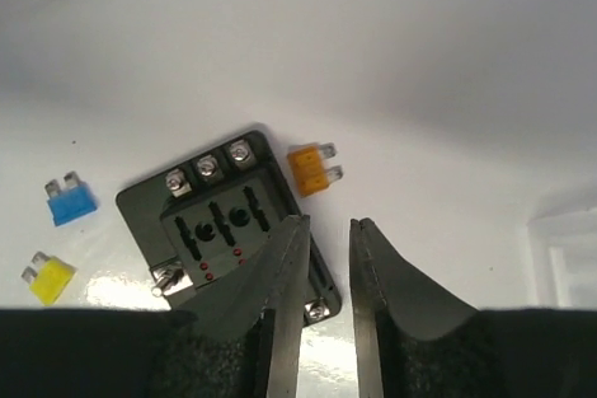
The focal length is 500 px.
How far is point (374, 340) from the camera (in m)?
0.086
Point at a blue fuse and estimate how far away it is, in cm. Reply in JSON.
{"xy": [70, 201], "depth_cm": 21.4}
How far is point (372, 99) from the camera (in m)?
0.199
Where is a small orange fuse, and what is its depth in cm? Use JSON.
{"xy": [313, 177], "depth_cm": 20.4}
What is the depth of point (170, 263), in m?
0.214
